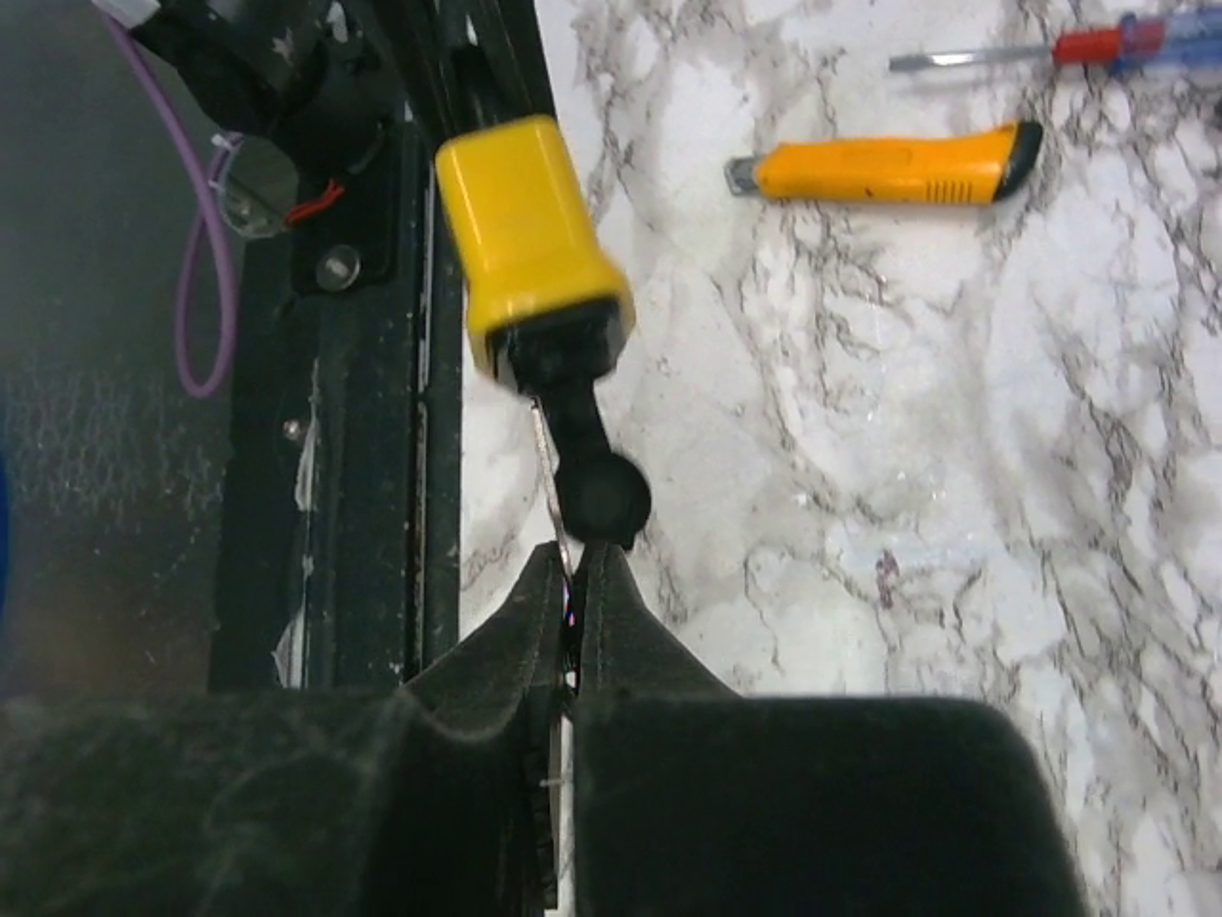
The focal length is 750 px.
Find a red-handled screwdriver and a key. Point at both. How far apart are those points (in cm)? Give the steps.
Red-handled screwdriver: pixel (1070, 46), depth ≈ 33.7 cm
Key: pixel (606, 501), depth ≈ 15.3 cm
Difference across the image ≈ 28.8 cm
Depth difference = 33.7 - 15.3 = 18.4 cm
Distance = √(difference across the image² + depth difference²) = √(28.8² + 18.4²) = 34.2 cm
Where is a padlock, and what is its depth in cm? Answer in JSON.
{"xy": [531, 230], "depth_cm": 12.0}
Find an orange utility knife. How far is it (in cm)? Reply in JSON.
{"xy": [888, 170], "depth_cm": 34.7}
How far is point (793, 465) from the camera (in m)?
0.35
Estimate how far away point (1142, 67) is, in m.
0.34
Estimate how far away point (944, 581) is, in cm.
31.9
